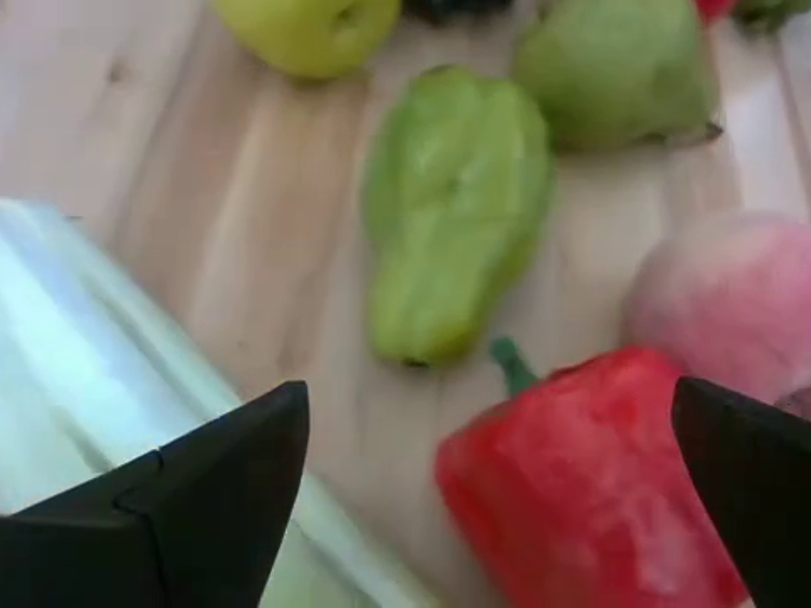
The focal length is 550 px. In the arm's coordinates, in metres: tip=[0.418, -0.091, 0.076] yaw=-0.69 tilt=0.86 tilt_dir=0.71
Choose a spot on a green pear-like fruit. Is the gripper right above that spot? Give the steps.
Green pear-like fruit: pixel (457, 195)
Going straight down, the gripper lands at: (453, 449)
Offset right in the picture: about 0.000 m
Offset up in the picture: about 0.077 m
Picture right, in the arm's axes = (cos(yaw), sin(yaw)) = (cos(-0.69), sin(-0.69)) = (0.771, -0.637)
Picture up, in the arm's axes = (-sin(yaw), cos(yaw)) = (0.637, 0.771)
Move = offset right * picture right + offset up * picture up = 0.000 * (0.771, -0.637) + 0.077 * (0.637, 0.771) = (0.049, 0.059) m
Target = tip + move = (0.418, -0.091) + (0.049, 0.059) = (0.467, -0.032) m
Length of the move = sqrt(0.049^2 + 0.059^2) = 0.077 m
Lined up (within 0.02 m)? 0.077 >= 0.02, so no
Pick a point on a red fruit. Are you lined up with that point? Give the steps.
Red fruit: pixel (561, 473)
Going straight down, the gripper lands at: (453, 449)
Offset right in the picture: about 0.020 m
Offset up in the picture: about -0.009 m
Picture right, in the arm's axes = (cos(yaw), sin(yaw)) = (cos(-0.69), sin(-0.69)) = (0.771, -0.637)
Picture up, in the arm's axes = (-sin(yaw), cos(yaw)) = (0.637, 0.771)
Move = offset right * picture right + offset up * picture up = 0.020 * (0.771, -0.637) + (-0.009) * (0.637, 0.771) = (0.010, -0.020) m
Target = tip + move = (0.418, -0.091) + (0.010, -0.020) = (0.428, -0.111) m
Length of the move = sqrt(0.010^2 + (-0.020)^2) = 0.022 m
Lined up (within 0.02 m)? 0.022 >= 0.02, so no
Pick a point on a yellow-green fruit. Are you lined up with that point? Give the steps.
Yellow-green fruit: pixel (313, 36)
Going straight down, the gripper lands at: (453, 449)
Offset right in the picture: about -0.053 m
Offset up in the picture: about 0.151 m
Picture right, in the arm's axes = (cos(yaw), sin(yaw)) = (cos(-0.69), sin(-0.69)) = (0.771, -0.637)
Picture up, in the arm's axes = (-sin(yaw), cos(yaw)) = (0.637, 0.771)
Move = offset right * picture right + offset up * picture up = -0.053 * (0.771, -0.637) + 0.151 * (0.637, 0.771) = (0.055, 0.150) m
Target = tip + move = (0.418, -0.091) + (0.055, 0.150) = (0.473, 0.059) m
Length of the move = sqrt(0.055^2 + 0.150^2) = 0.160 m
Lined up (within 0.02 m)? 0.160 >= 0.02, so no
